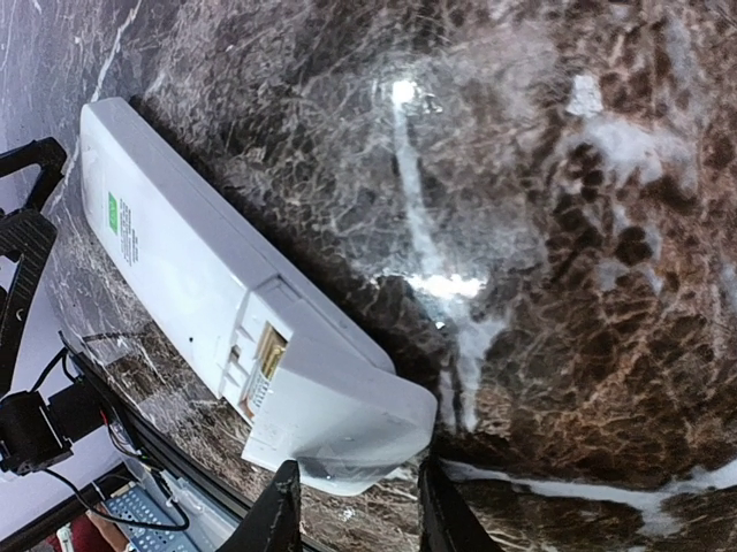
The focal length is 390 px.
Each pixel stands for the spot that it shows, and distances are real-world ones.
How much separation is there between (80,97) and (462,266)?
0.194 metres

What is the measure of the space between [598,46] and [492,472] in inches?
3.42

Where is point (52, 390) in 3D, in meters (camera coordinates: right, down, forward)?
(-0.504, 0.188, 0.498)

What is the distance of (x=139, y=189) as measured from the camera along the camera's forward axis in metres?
0.094

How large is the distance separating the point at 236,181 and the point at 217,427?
0.129 m

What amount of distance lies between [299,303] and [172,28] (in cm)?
8.8

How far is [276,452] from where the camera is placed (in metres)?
0.092

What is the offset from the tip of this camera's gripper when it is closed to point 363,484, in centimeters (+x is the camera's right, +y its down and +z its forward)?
(0.1, 0.3, 0.2)

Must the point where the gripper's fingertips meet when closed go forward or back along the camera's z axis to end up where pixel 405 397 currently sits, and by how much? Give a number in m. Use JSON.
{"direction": "back", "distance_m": 0.018}

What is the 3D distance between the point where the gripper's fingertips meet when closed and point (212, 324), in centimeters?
5.4

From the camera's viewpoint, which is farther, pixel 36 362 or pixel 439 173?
pixel 36 362

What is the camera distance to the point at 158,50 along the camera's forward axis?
0.096m

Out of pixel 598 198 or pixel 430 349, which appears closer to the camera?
pixel 598 198

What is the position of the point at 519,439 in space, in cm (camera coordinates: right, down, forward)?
(3.4, 3.4, 7.3)

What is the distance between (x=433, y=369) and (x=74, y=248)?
273 millimetres

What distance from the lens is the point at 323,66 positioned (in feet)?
0.223

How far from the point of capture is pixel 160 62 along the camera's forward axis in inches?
3.84

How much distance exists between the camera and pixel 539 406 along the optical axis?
67mm

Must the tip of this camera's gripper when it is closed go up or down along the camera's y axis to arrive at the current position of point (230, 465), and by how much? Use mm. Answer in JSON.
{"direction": "down", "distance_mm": 48}

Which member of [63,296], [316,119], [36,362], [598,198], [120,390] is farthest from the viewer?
[36,362]

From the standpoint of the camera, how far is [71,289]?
0.291 metres

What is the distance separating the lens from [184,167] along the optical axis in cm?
9.8

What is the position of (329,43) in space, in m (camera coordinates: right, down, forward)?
(-0.005, -0.044, 0.065)

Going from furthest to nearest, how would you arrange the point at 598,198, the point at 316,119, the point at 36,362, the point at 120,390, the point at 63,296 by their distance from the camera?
the point at 36,362
the point at 63,296
the point at 120,390
the point at 316,119
the point at 598,198

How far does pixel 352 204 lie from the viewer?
3.00 inches

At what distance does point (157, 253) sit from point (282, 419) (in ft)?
0.188
